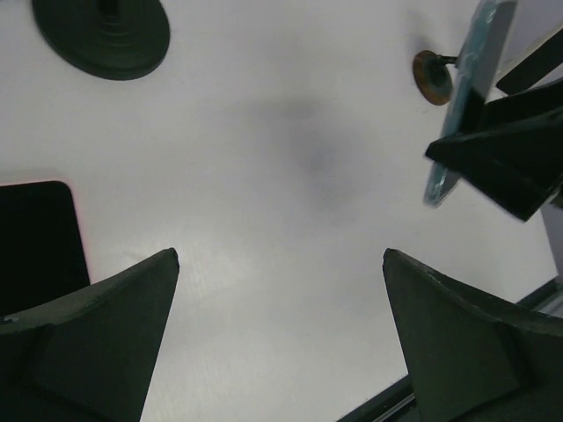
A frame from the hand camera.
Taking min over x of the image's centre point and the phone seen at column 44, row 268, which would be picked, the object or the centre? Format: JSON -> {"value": "the object"}
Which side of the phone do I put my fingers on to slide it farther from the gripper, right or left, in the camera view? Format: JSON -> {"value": "right"}
